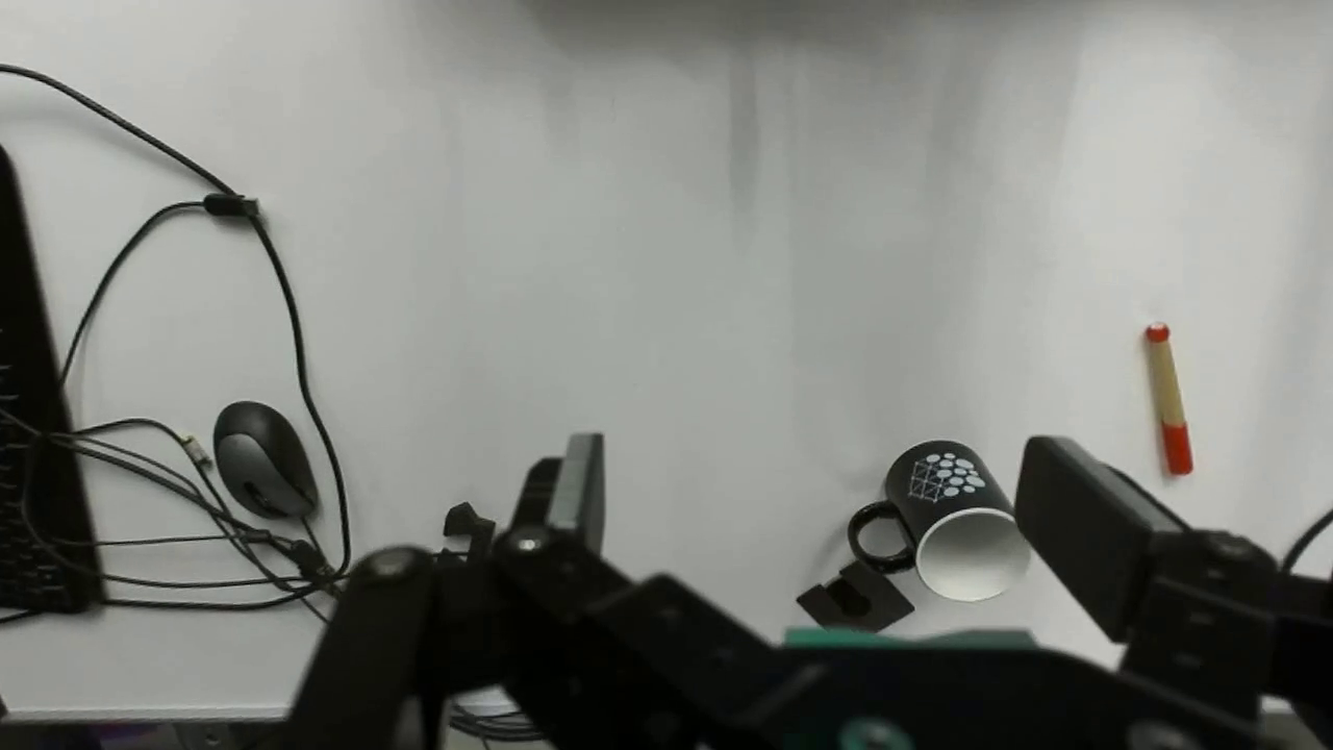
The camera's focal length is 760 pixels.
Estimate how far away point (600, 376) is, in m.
0.63
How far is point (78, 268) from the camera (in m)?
0.62
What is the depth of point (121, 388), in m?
0.67
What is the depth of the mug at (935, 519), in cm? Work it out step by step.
True size ≈ 12.3 cm
Edges: (884, 481), (1016, 580)
Size in pixels = √((1016 - 884)² + (580 - 481)²) = 165 px
Distance = focal length · true size / size in pixels = 760 · 12.3 / 165 = 56.7 cm
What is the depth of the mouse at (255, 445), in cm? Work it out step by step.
True size ≈ 10.6 cm
Edges: (238, 402), (283, 516)
Size in pixels = √((283 - 238)² + (516 - 402)²) = 123 px
Distance = focal length · true size / size in pixels = 760 · 10.6 / 123 = 65.5 cm
